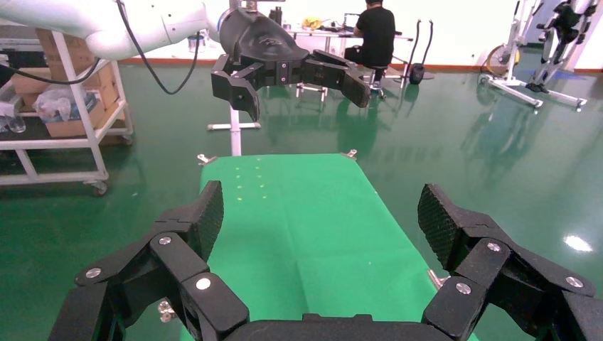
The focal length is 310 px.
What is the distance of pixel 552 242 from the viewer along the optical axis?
2.058m

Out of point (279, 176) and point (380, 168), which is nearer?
point (279, 176)

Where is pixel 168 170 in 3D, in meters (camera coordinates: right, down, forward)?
(-0.998, -0.028, 2.292)

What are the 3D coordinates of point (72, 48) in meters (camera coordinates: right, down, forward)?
(-1.343, -0.728, 1.782)

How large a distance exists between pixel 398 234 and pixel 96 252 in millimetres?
1545

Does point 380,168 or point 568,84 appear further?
point 568,84

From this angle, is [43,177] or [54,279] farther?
[43,177]

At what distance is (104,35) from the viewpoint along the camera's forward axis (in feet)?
1.722

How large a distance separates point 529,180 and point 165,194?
115.77 inches

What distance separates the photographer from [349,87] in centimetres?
32.2

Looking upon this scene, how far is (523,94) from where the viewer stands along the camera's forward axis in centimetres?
433.0

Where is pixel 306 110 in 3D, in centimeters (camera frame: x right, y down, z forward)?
(3.0, -76.8, 375.4)

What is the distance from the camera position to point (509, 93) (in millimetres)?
4505

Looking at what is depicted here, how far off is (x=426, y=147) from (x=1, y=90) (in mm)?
3259

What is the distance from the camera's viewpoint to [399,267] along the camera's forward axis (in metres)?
0.810

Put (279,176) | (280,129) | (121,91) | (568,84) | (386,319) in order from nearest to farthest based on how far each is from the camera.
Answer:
(386,319) < (279,176) < (121,91) < (280,129) < (568,84)

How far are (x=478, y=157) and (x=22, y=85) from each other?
3.566 metres

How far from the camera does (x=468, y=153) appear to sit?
3.019 metres

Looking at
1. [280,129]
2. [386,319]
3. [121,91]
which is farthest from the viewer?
[280,129]

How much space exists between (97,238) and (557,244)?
112.32 inches

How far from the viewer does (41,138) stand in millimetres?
1727

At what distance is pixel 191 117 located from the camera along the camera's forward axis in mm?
3103

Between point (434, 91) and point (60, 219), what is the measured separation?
452.1cm
